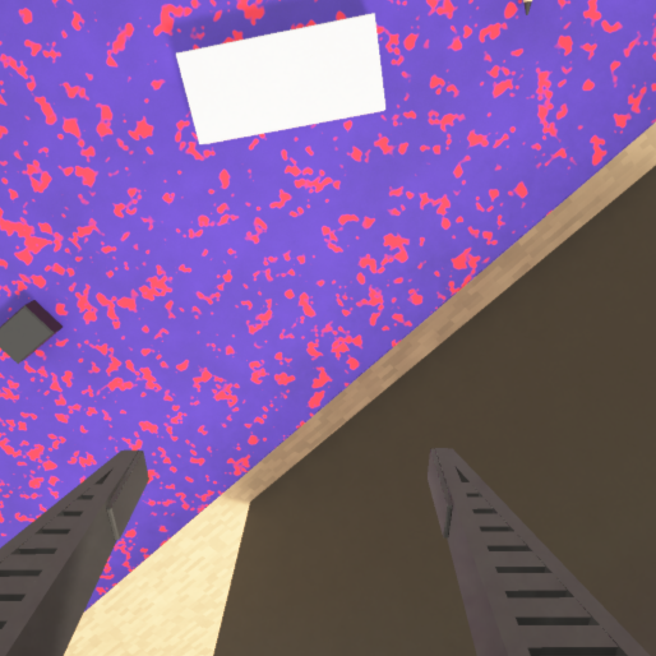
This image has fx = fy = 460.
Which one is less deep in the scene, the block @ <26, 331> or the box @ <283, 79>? the box
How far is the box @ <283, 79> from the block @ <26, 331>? ~26.3 centimetres
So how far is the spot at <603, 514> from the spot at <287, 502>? ~70.5 centimetres
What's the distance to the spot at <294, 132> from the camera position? ~30.7 centimetres
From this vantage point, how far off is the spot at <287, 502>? ~105.3 centimetres
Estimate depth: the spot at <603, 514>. ~49.3 centimetres
